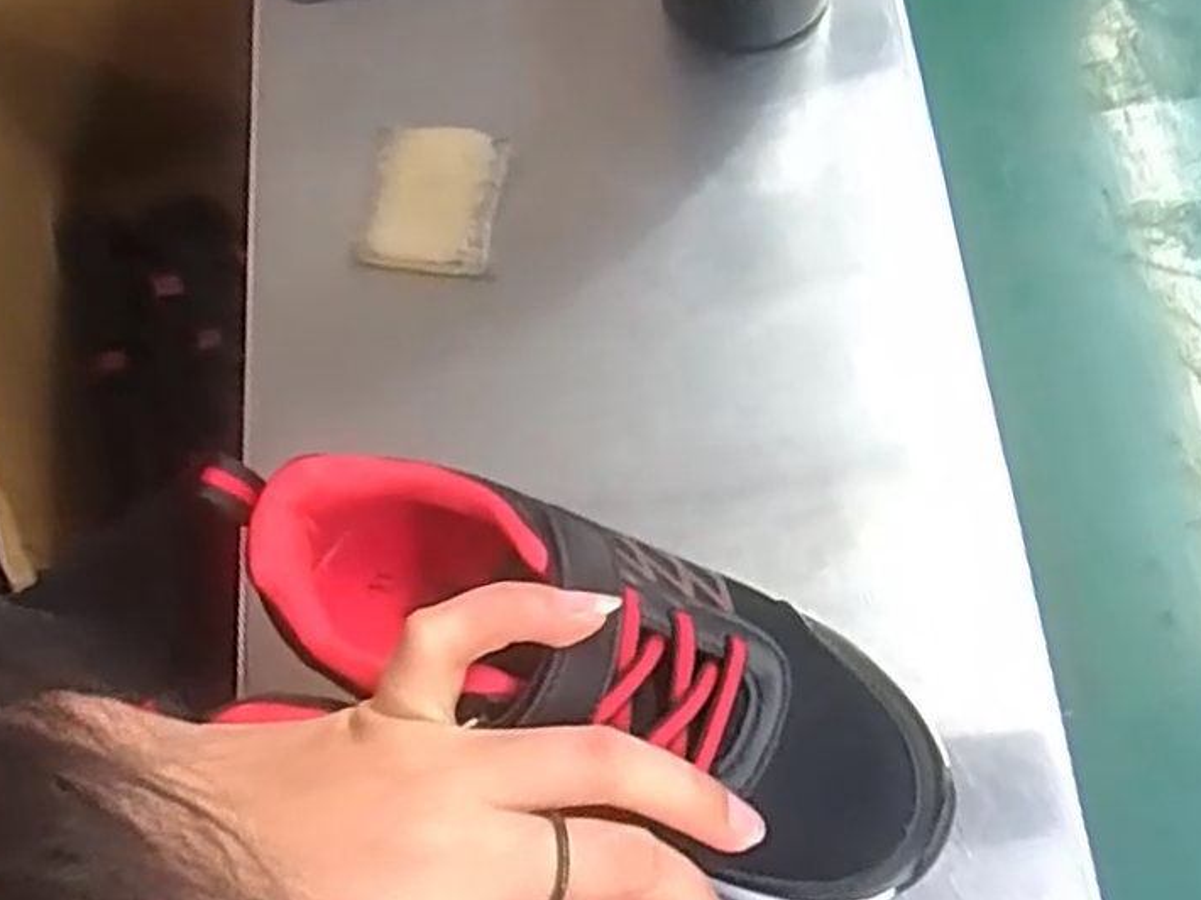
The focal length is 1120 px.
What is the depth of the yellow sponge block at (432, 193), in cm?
38.7
